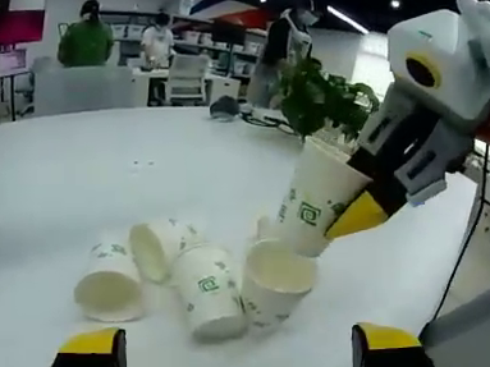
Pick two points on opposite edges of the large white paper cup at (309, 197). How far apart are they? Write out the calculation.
Actual size ≈ 4.7 cm
Opposite edges: (289, 187), (342, 213)
Size in the image = sqrt((342 - 289)^2 + (213 - 187)^2) = 59 px
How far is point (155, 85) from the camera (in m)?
2.830
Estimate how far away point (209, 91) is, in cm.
312.5
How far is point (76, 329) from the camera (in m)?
0.227
